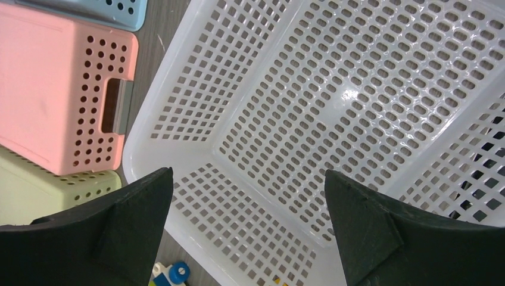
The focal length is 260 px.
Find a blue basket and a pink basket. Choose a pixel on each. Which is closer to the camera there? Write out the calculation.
Blue basket: at (119, 14), depth ≈ 32.5 cm
Pink basket: at (69, 58), depth ≈ 29.5 cm
Compare the depths: 29.5 < 32.5
Closer to the camera: pink basket
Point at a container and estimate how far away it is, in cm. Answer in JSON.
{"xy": [39, 193], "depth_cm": 34.4}
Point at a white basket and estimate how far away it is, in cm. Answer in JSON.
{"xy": [304, 87], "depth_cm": 27.9}
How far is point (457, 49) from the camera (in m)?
0.23
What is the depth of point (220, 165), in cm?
32.0
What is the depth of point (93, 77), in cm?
32.3
